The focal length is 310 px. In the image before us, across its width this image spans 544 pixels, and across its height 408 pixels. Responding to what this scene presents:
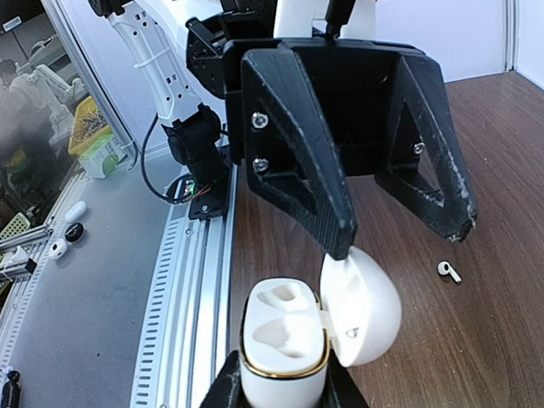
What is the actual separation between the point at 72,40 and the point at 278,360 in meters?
0.765

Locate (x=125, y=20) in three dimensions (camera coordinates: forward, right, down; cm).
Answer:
(33.4, -19.5, -24.2)

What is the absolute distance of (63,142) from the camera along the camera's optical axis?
110.2 centimetres

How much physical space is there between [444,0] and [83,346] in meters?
0.951

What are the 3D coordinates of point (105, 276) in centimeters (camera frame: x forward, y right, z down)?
(47.6, -28.6, 12.6)

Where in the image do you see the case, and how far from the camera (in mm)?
(282, 334), 71 mm

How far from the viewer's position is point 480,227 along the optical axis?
334 mm

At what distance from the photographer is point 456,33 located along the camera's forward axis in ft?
1.853

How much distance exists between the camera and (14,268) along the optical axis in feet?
1.810

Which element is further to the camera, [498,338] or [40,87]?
[40,87]

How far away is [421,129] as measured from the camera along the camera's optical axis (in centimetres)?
10.7

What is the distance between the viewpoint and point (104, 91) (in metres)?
0.635

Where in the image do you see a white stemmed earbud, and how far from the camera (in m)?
[449,272], 0.307 m

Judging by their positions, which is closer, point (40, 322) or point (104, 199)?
point (40, 322)

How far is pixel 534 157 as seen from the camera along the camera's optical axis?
37.3 centimetres

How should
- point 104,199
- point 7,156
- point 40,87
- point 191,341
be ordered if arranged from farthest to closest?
point 7,156 → point 40,87 → point 104,199 → point 191,341

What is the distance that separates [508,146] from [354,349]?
20.35 inches

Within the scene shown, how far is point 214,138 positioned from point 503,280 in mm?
458

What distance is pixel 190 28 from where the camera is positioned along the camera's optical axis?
0.733 ft
